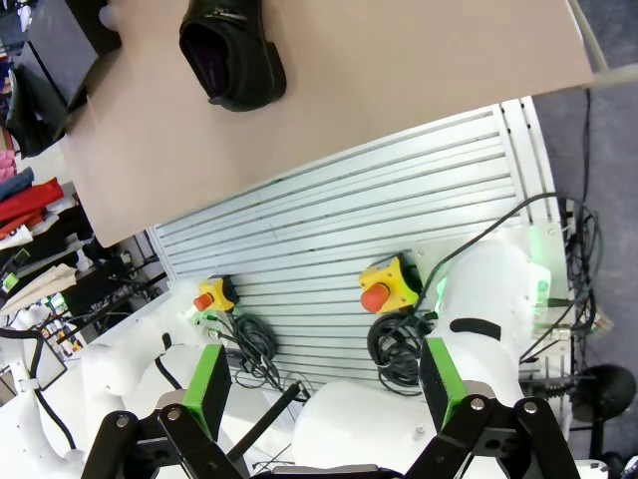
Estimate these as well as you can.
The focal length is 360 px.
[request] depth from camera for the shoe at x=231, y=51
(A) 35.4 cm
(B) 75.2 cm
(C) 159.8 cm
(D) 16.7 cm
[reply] (A) 35.4 cm
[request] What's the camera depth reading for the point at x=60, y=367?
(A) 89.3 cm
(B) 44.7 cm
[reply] (A) 89.3 cm
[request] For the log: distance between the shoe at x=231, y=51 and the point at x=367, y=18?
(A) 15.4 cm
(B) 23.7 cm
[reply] (A) 15.4 cm
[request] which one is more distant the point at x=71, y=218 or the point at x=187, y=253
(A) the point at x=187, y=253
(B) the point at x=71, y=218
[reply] (B) the point at x=71, y=218
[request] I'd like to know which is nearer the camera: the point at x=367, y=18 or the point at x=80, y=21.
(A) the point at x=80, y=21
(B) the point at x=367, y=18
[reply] (B) the point at x=367, y=18
